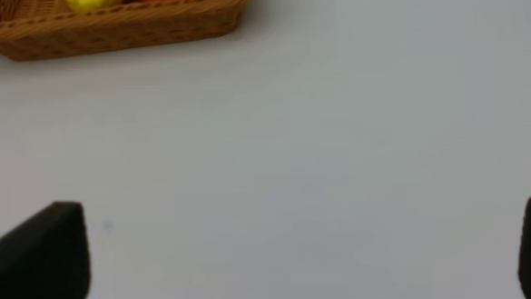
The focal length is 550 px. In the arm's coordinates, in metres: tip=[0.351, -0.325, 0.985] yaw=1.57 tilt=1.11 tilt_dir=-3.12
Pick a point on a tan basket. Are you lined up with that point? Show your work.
Tan basket: at (137, 25)
Going straight down, the gripper lands: below the image
Gap right in the image ≈ -0.156 m
Gap up in the image ≈ 0.323 m
Image right, in the arm's axes = (cos(yaw), sin(yaw)) = (cos(1.57), sin(1.57)) = (0.001, 1.000)
Image up, in the arm's axes = (-sin(yaw), cos(yaw)) = (-1.000, 0.001)
Move = gap right × image right + gap up × image up = -0.156 × (0.001, 1.000) + 0.323 × (-1.000, 0.001) = (-0.323, -0.156) m
Goal = tip + move = (0.351, -0.325) + (-0.323, -0.156) = (0.028, -0.481) m
Distance to move = √((-0.323)² + (-0.156)²) = 0.359 m
Lined up (within 0.02 m)? 0.359 ≥ 0.02, so no
